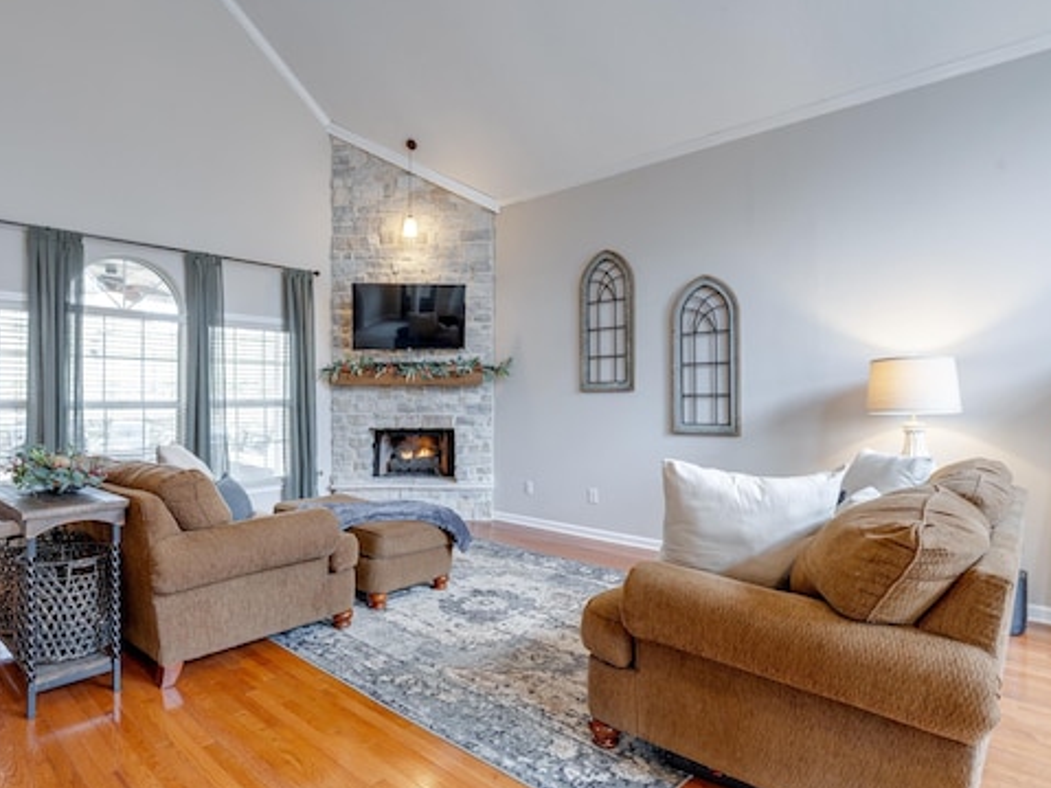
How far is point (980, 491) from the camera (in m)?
2.30
